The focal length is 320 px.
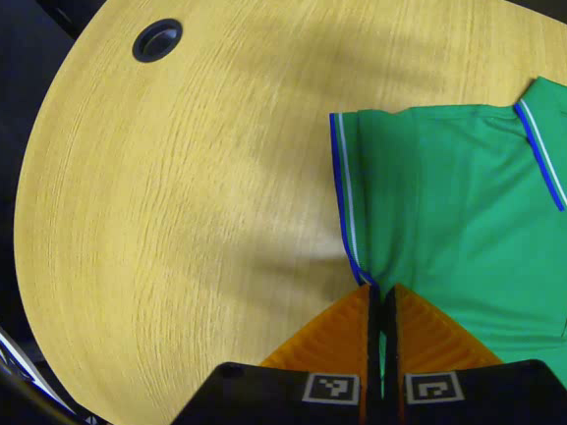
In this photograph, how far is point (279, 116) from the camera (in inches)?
8.70

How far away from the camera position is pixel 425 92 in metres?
0.202

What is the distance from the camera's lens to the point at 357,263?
198 millimetres

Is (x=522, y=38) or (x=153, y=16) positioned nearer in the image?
(x=522, y=38)

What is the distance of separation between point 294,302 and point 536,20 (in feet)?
1.233

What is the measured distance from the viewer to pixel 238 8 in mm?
237

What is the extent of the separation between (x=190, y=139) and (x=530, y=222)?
0.269 metres

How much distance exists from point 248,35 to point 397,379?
0.281 meters

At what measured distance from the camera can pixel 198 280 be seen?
226mm

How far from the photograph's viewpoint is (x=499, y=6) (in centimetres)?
18.9

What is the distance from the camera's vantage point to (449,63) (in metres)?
0.199

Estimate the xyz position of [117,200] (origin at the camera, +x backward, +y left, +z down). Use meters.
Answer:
(-0.243, 0.144, -0.004)

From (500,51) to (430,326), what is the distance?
0.858ft

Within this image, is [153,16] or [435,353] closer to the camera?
[435,353]

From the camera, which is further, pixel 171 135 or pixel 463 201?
pixel 171 135

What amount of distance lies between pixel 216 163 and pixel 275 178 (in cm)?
4.7

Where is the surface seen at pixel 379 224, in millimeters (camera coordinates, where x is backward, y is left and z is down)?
(-198, -62, 10)

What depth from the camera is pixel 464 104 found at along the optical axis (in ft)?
0.635

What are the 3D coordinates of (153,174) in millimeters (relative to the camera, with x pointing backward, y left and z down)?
(-237, 106, -29)

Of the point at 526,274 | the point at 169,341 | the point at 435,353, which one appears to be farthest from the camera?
the point at 169,341

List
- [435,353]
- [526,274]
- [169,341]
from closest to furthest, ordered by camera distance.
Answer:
1. [435,353]
2. [526,274]
3. [169,341]

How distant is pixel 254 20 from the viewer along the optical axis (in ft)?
0.762

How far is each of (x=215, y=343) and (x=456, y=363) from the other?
0.188 meters
